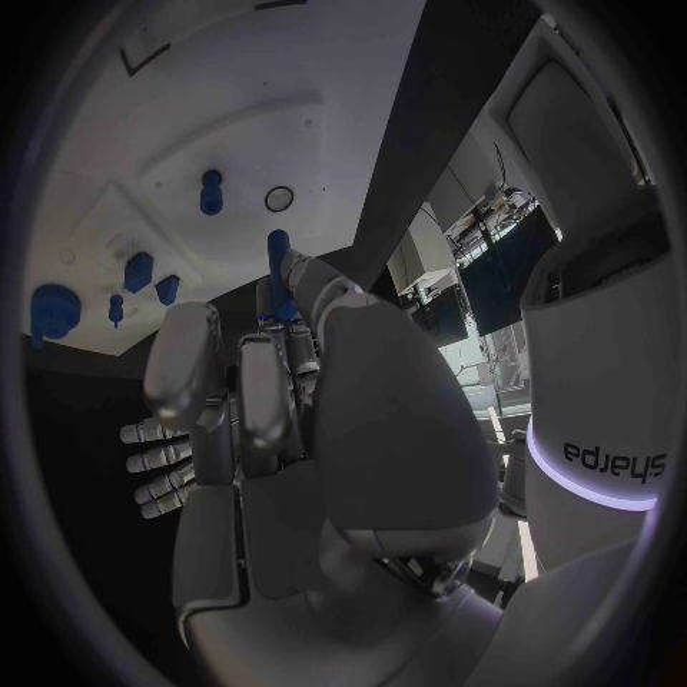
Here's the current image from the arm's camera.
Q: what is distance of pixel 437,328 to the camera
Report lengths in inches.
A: 59.0 in
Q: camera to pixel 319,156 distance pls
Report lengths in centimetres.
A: 10.8 cm
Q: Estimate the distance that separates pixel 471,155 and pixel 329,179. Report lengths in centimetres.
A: 95.3 cm
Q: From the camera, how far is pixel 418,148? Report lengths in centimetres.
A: 12.7 cm
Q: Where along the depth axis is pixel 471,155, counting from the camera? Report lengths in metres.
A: 0.586 m
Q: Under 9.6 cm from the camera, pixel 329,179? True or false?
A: False
